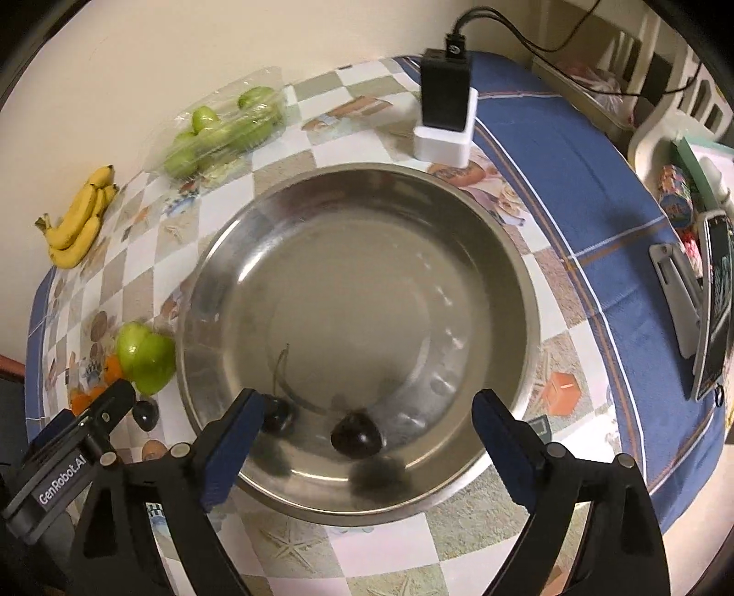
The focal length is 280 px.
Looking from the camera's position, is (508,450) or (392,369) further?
(392,369)

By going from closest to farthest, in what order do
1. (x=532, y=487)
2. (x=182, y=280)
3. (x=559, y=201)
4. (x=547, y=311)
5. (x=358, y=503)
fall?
(x=532, y=487), (x=358, y=503), (x=547, y=311), (x=559, y=201), (x=182, y=280)

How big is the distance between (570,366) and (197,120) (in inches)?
19.17

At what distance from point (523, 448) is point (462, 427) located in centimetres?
9.2

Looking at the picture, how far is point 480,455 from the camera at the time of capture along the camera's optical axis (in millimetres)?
121

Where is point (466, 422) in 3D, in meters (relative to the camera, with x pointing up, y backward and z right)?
(-0.064, -0.152, 0.060)

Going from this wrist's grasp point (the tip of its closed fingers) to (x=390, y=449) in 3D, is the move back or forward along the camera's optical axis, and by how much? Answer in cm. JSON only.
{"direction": "forward", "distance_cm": 3.1}

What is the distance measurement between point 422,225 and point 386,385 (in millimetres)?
114

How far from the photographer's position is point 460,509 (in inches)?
5.51

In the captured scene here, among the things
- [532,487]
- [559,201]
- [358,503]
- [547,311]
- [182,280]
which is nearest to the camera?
[532,487]

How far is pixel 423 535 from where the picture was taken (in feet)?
0.452

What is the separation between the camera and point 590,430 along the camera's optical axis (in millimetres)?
136

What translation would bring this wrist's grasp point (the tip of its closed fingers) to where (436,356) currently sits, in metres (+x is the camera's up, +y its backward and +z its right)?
(0.010, -0.043, 0.044)

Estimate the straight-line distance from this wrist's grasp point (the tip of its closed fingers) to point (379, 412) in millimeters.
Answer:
47

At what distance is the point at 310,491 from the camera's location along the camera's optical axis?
14.2 centimetres

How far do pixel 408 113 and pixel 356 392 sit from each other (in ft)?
0.929

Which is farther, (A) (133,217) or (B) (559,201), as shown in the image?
(A) (133,217)

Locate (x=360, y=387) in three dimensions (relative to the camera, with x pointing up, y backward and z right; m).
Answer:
(-0.046, -0.175, -0.003)

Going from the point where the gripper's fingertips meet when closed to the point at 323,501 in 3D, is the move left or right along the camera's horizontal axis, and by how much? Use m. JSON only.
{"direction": "left", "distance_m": 0.025}

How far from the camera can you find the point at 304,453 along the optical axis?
0.167 m

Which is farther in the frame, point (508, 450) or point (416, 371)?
point (416, 371)

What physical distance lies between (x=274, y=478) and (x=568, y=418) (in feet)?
0.638

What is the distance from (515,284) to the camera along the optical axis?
146 mm

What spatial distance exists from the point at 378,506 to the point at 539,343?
0.124 m

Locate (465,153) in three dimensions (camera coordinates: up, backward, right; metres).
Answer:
(0.137, -0.199, 0.085)

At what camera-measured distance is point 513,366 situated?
13.9 centimetres

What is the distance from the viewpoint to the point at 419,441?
6.23 inches
